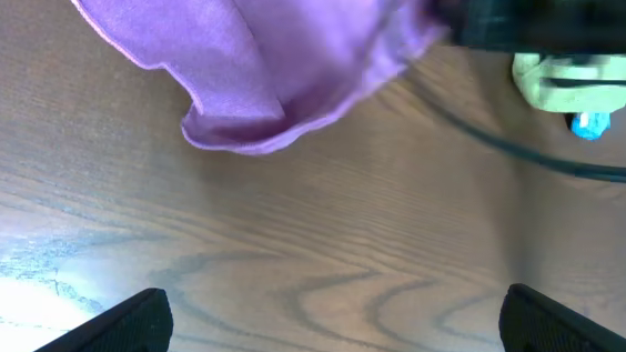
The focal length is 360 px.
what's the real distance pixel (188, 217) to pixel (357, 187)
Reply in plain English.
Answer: Taking depth into account, pixel (188, 217) and pixel (357, 187) are 17.3 centimetres apart.
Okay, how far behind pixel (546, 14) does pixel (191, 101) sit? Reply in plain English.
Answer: From the viewpoint, pixel (191, 101) is farther than pixel (546, 14) by approximately 13.3 centimetres.
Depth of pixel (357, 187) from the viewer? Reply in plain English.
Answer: The distance from the camera to pixel (357, 187) is 38.6 centimetres.
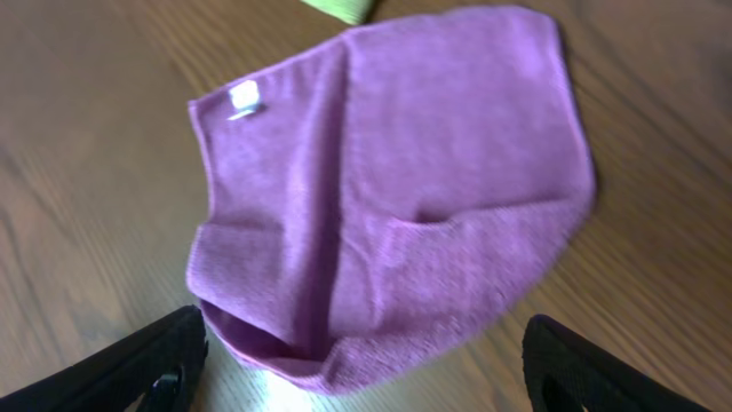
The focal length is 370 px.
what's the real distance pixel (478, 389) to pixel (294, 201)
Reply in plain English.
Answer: Taking depth into account, pixel (478, 389) and pixel (294, 201) are 18.4 centimetres apart.
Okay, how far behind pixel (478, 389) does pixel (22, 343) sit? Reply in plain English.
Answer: From the viewpoint, pixel (22, 343) is farther than pixel (478, 389) by approximately 11.3 centimetres.
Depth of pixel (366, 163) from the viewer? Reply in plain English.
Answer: The distance from the camera to pixel (366, 163) is 27.9 centimetres.
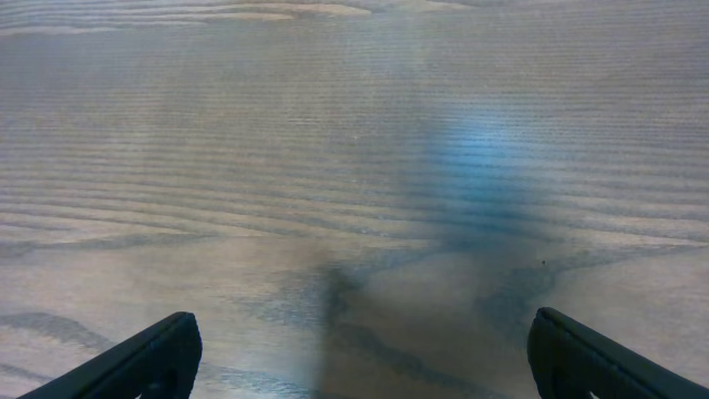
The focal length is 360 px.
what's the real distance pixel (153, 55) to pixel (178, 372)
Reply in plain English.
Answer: Taking depth into account, pixel (153, 55) and pixel (178, 372) are 28.3 centimetres apart.
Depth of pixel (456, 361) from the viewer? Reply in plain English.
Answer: The distance from the camera to pixel (456, 361) is 16.4 centimetres.
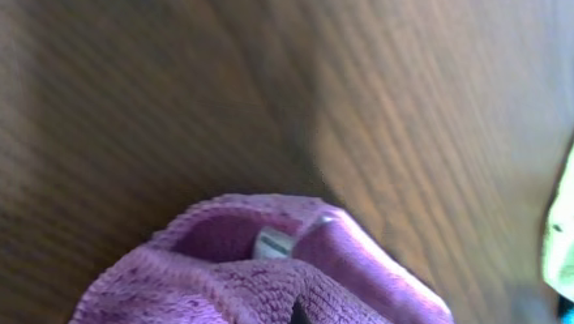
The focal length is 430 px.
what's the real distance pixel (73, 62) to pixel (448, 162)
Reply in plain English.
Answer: Taking depth into account, pixel (73, 62) and pixel (448, 162) are 19.7 centimetres apart.
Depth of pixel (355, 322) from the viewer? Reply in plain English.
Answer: The distance from the camera to pixel (355, 322) is 14.8 centimetres.
